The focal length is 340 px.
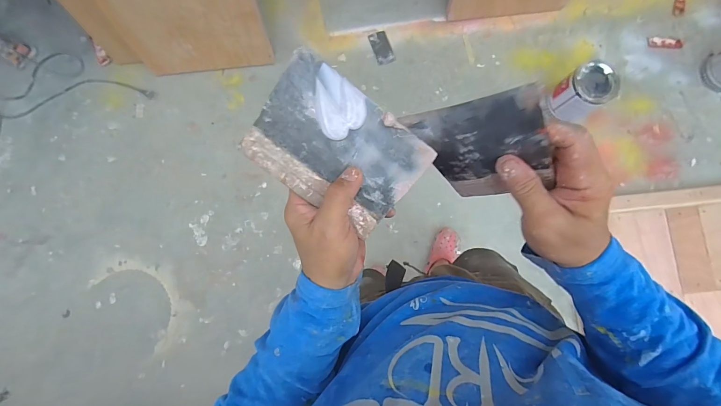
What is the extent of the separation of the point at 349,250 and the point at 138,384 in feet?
4.695

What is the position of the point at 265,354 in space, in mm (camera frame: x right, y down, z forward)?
(-89, 142, 313)

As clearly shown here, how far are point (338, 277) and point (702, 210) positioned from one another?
5.409ft

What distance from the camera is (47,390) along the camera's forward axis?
1.200 m

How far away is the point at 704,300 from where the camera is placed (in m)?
1.267

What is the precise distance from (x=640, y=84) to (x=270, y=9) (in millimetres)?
1618

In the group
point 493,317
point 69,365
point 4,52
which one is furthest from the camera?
point 4,52

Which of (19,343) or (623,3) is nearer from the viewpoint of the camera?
(19,343)

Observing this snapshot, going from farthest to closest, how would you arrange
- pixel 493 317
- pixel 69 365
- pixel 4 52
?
pixel 4 52 → pixel 69 365 → pixel 493 317

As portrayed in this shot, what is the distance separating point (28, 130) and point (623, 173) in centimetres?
245.5

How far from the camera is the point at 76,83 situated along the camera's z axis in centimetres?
141.2

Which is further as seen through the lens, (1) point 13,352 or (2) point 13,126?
(2) point 13,126

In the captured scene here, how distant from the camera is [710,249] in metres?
1.270

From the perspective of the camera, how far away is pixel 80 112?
1.415 m

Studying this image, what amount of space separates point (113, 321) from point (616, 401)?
62.15 inches

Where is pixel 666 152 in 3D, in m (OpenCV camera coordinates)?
(1.232, -0.202, 1.350)

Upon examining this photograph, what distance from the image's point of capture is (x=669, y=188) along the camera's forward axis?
4.343 feet

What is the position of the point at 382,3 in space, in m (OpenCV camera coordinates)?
(0.096, -0.860, 1.442)

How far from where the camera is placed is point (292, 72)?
0.272 metres

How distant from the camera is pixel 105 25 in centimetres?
121.5

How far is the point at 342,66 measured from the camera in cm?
140.3

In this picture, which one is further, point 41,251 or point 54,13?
point 54,13

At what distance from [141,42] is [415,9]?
3.573 feet
